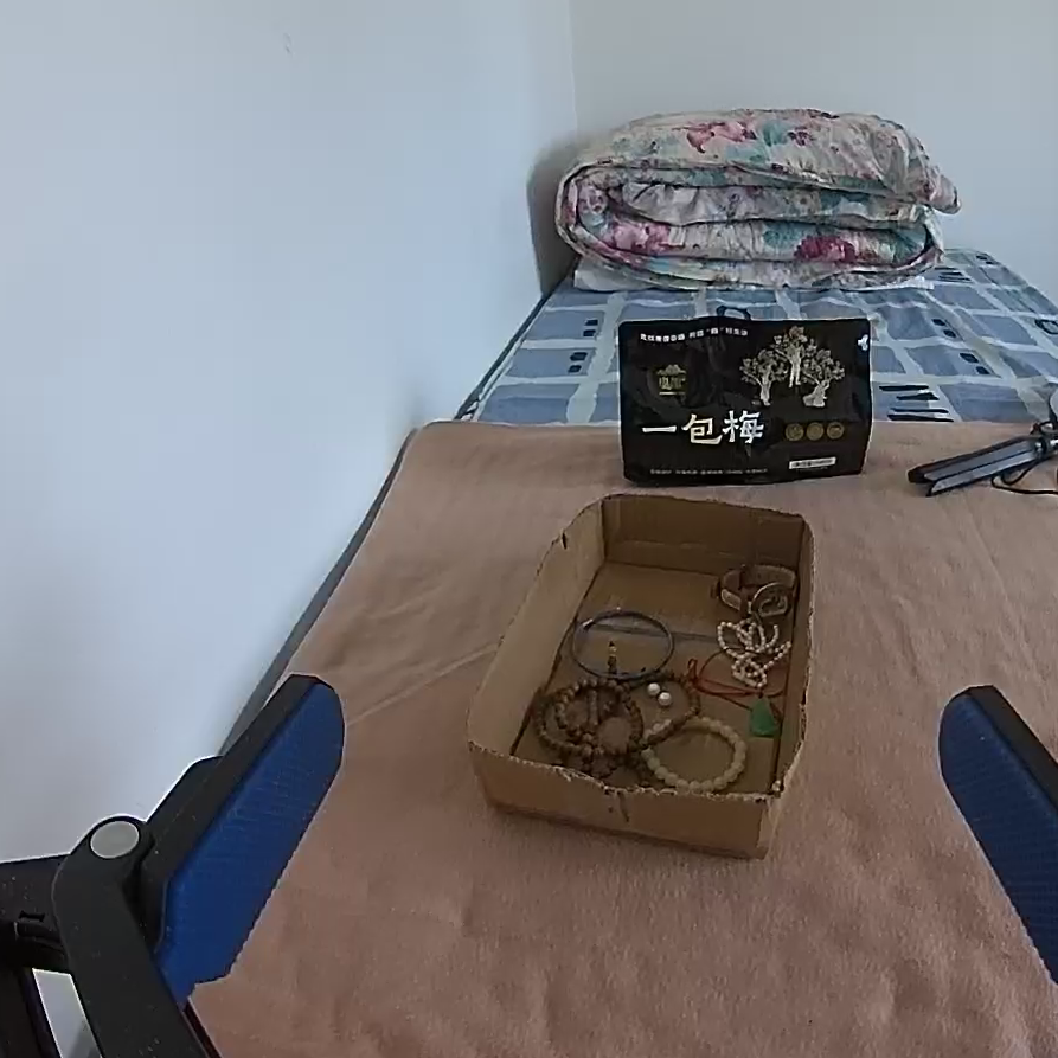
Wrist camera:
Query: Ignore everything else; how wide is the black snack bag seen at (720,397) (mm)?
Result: 148 mm
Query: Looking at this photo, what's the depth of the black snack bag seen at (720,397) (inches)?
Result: 25.6 in
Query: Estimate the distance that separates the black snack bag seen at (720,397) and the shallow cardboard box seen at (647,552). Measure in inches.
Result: 6.7 in
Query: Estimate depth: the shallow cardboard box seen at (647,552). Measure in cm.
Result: 56.4 cm
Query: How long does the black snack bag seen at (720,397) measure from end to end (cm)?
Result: 23.4 cm
